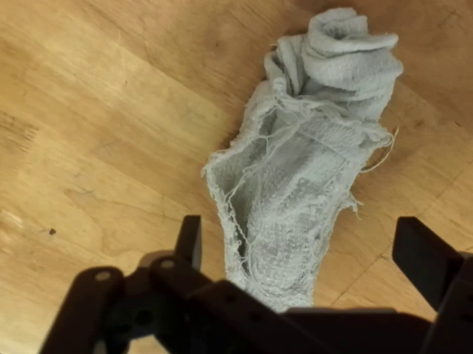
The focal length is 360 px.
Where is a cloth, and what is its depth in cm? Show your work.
Location: (281, 177)
Opposite edges: (242, 123), (354, 179)
Apparent span = √((354 − 242)² + (179 − 123)²) = 125 px
Real span ≈ 7.4 cm
Distance = focal length × real span ÷ apparent span = 360 × 7.4 ÷ 125 = 21.3 cm
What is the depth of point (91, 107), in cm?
24.0
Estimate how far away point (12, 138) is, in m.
0.249
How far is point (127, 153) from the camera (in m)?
0.252
